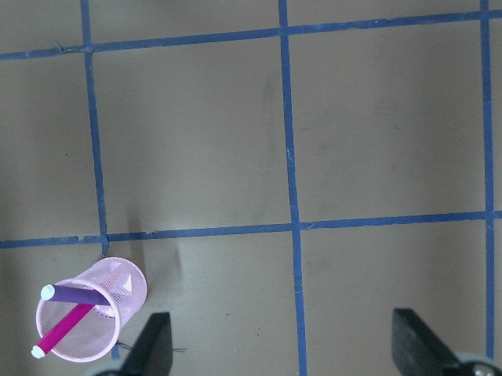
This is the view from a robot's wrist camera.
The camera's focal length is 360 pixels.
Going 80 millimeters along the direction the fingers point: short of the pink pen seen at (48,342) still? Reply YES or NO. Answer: YES.
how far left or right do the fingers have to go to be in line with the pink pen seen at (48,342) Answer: Left: 8.3 inches.
